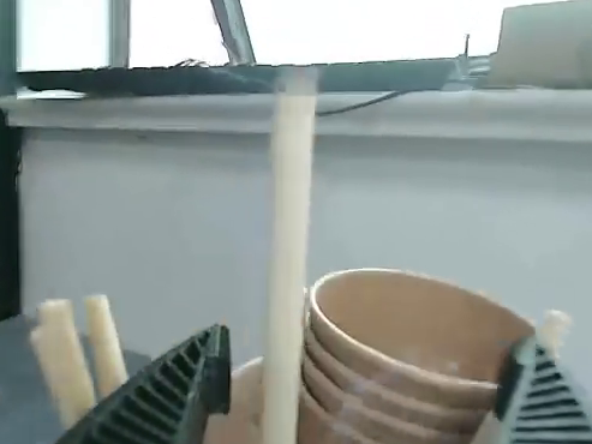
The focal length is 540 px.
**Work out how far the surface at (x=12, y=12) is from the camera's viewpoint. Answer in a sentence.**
The image puts the surface at (x=12, y=12) at a depth of 65.2cm.

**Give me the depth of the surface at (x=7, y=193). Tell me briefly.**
The surface at (x=7, y=193) appears at a camera distance of 68.1cm.

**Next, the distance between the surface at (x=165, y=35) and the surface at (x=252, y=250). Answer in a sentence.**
The estimated distance from the surface at (x=252, y=250) to the surface at (x=165, y=35) is 33.5cm.

